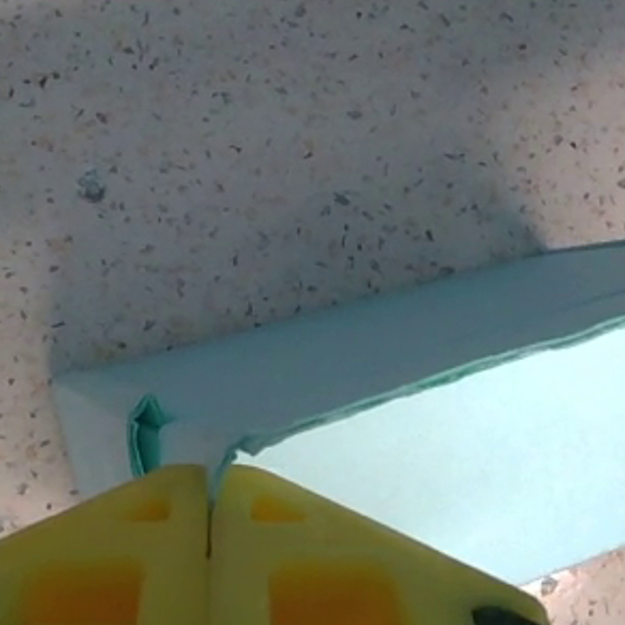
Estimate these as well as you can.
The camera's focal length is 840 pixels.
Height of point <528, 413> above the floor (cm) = 11
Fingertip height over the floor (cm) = 13
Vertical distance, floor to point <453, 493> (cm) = 11
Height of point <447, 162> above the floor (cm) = 0
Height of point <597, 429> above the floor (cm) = 11
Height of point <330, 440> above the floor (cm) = 11
